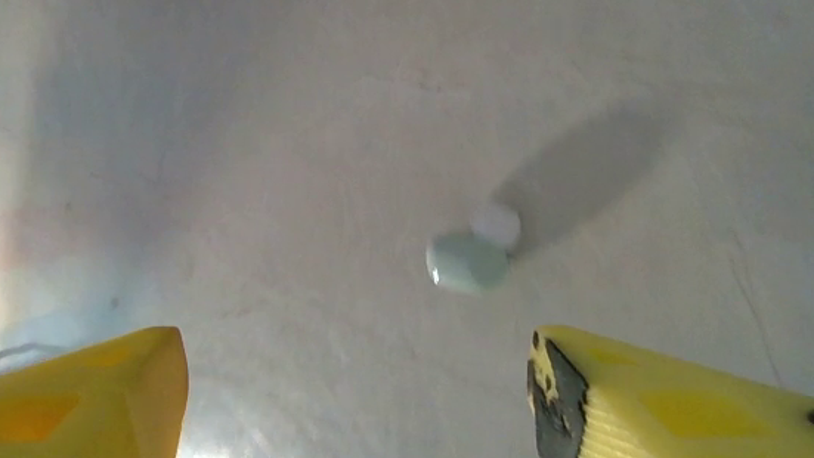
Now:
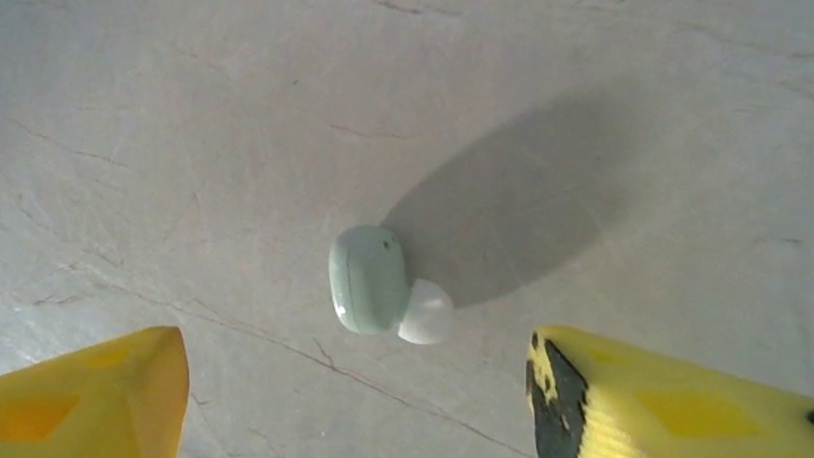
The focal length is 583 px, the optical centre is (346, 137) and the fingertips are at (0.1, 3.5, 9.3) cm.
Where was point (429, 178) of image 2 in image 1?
[462, 205]
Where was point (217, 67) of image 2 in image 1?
[320, 138]
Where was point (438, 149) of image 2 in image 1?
[465, 183]
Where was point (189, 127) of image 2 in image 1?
[307, 183]
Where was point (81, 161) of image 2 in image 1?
[244, 212]
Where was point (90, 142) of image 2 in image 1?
[248, 199]
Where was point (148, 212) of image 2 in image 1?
[285, 245]
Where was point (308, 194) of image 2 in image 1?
[385, 225]
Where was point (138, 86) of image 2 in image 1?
[273, 157]
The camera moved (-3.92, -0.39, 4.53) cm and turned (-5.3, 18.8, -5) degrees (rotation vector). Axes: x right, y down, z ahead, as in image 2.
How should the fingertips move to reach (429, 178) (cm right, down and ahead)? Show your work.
Same point in image 1: (462, 205)
Lens distortion: small
With the camera's turn undone = (462, 205) rotated by (5.3, -18.8, 5) degrees = (265, 151)
Shift in x = 265 − 429 = -164 px
Pixels from centre = 265 − 346 = -81 px
Depth = (focal length × move right − pixels from centre × move ahead) ÷ shift = (583 × (-3.92) − (-81) × 4.53) ÷ (-164) = (-2285.36 − (-366.93)) ÷ (-164) = -1918.43 ÷ (-164) = 11.7 cm
Right of the camera = (x − centre x) × depth ÷ focal length = (429 − 346) × 11.7 ÷ 583 = 1.7 cm
Down from the camera = (y − centre y) × depth ÷ focal length = (178 − 137) × 11.7 ÷ 583 = 0.8 cm
From the fingertips = (right, down, depth) − fingertips = (1.7, 0.8, 11.7) − (0.1, 3.5, 9.3) = (1.6, -2.7, 2.4) cm
Between the fingers? no
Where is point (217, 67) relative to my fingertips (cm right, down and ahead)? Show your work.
Same point in image 1: (320, 138)
Lens distortion: small
With the camera's turn undone = (320, 138) rotated by (5.3, -18.8, 5) degrees = (120, 70)
Shift in x = 120 − 217 = -97 px
Pixels from centre = 120 − 346 = -226 px
Depth = (focal length × move right − pixels from centre × move ahead) ÷ shift = (583 × (-3.92) − (-226) × 4.53) ÷ (-97) = (-2285.36 − (-1023.78)) ÷ (-97) = -1261.58 ÷ (-97) = 13.0 cm
Right of the camera = (x − centre x) × depth ÷ focal length = (217 − 346) × 13.0 ÷ 583 = -2.9 cm
Down from the camera = (y − centre y) × depth ÷ focal length = (67 − 137) × 13.0 ÷ 583 = -1.6 cm
From the fingertips = (right, down, depth) − fingertips = (-2.9, -1.6, 13.0) − (0.1, 3.5, 9.3) = (-3.0, -5.1, 3.7) cm
Between the fingers? no
